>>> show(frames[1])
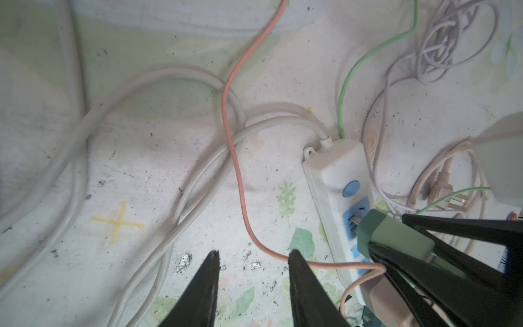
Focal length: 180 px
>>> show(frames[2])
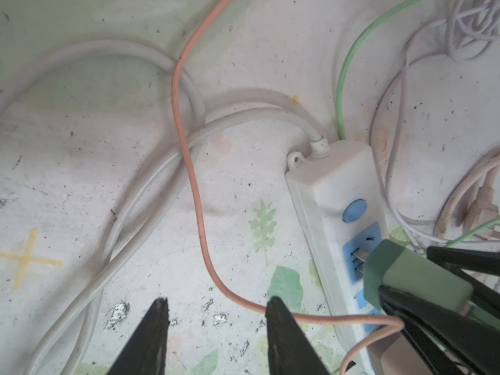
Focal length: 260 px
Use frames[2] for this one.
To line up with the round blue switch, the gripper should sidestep right.
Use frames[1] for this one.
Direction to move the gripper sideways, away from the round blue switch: left.
